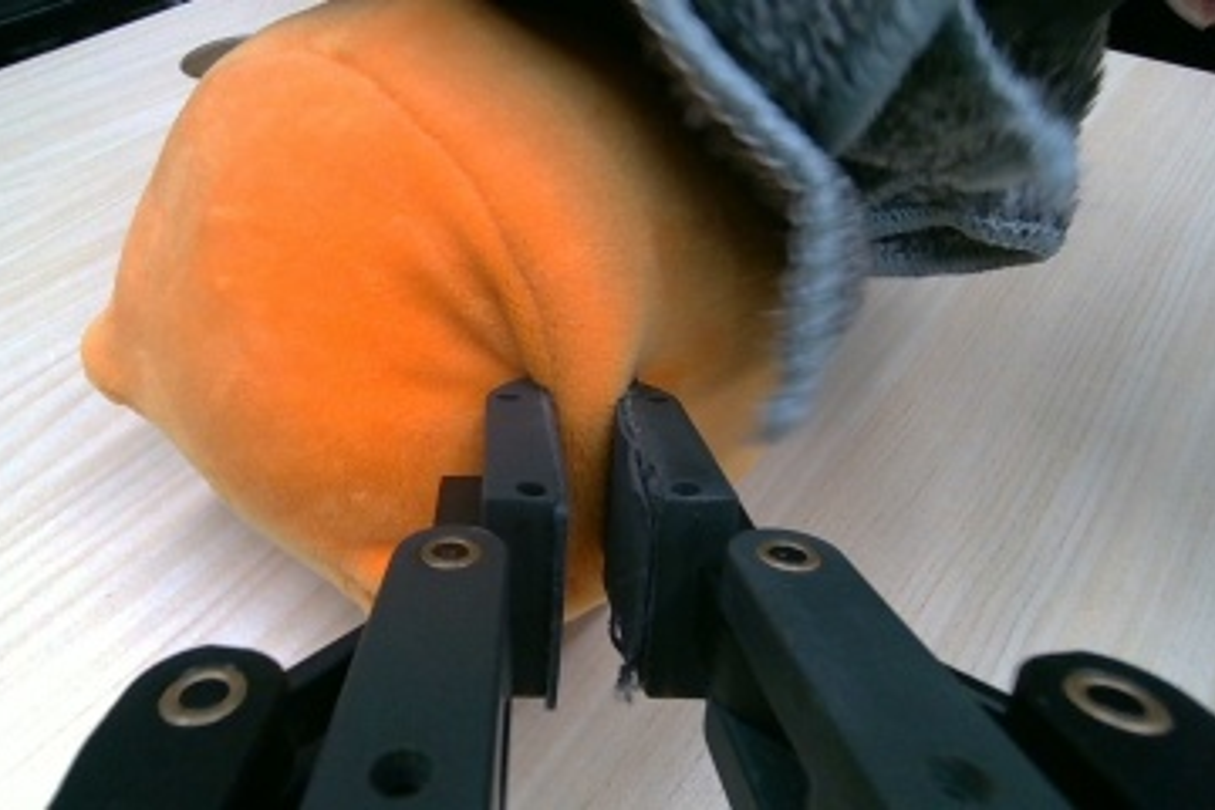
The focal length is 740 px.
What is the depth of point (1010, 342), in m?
0.208
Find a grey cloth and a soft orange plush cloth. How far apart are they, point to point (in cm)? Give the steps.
Grey cloth: at (862, 96), depth ≈ 11.0 cm
Soft orange plush cloth: at (440, 217), depth ≈ 9.5 cm
Offset in the image plane ≈ 6.6 cm
Depth offset = 11.0 - 9.5 = 1.5 cm
Total distance = √(offset in the image plane² + depth offset²) = √(6.6² + 1.5²) = 6.8 cm
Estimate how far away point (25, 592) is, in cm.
16.7
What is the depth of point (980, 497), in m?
0.175
